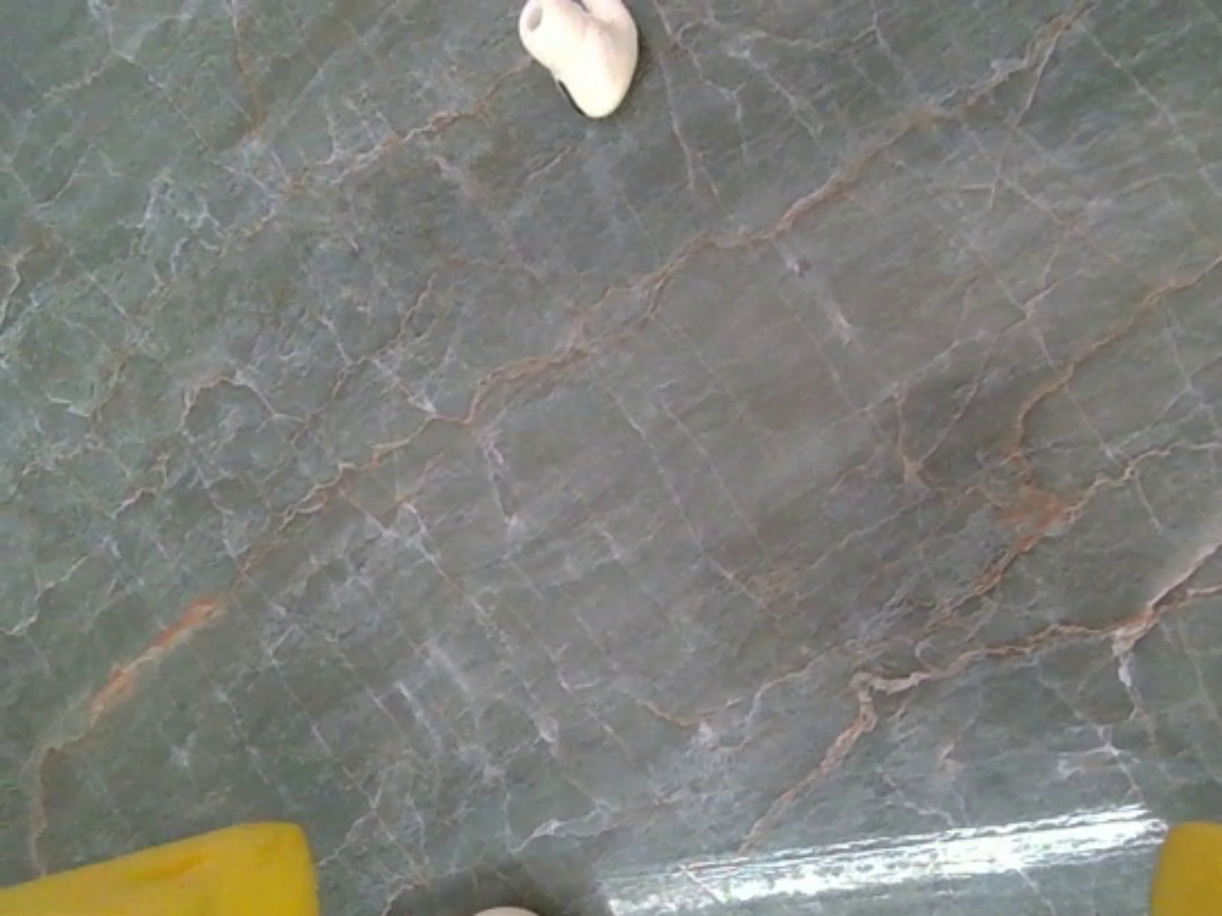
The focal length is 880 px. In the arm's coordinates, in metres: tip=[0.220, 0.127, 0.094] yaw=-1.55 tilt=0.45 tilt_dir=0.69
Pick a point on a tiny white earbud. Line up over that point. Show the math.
Tiny white earbud: at (581, 50)
Spot straight below the gripper: (852, 671)
Gap right in the picture ≈ -0.047 m
Gap up in the picture ≈ 0.114 m
Picture right, in the arm's axes = (cos(yaw), sin(yaw)) = (cos(-1.55), sin(-1.55)) = (0.021, -1.000)
Picture up, in the arm's axes = (-sin(yaw), cos(yaw)) = (1.000, 0.021)
Move = gap right × picture right + gap up × picture up = -0.047 × (0.021, -1.000) + 0.114 × (1.000, 0.021) = (0.113, 0.049) m
New position = tip + move = (0.220, 0.127) + (0.113, 0.049) = (0.333, 0.176) m
Length of the move = √(0.113² + 0.049²) = 0.123 m
Lined up before moving (within 0.02 m)? 0.123 ≥ 0.02, so no
